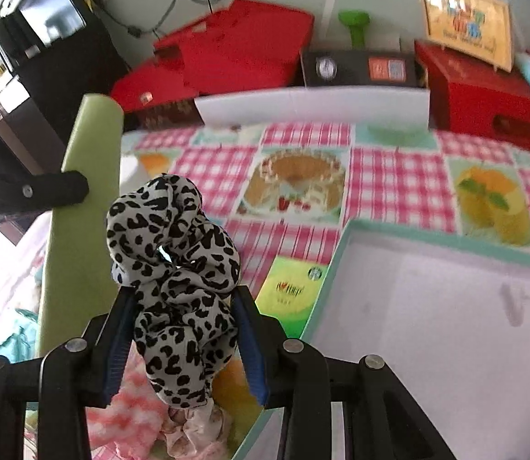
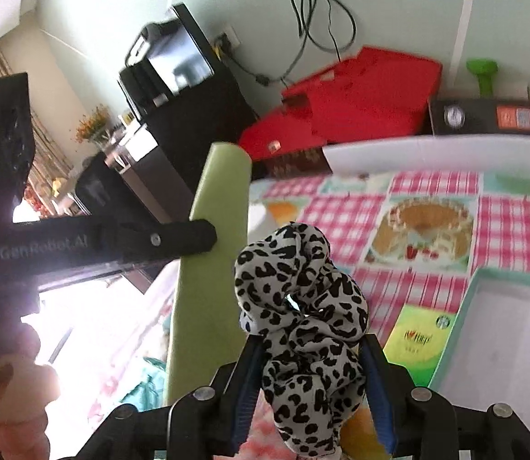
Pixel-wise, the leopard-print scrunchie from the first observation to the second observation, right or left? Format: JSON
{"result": "right"}
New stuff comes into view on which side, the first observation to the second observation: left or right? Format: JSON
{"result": "left"}
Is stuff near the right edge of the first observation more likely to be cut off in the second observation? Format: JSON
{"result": "yes"}
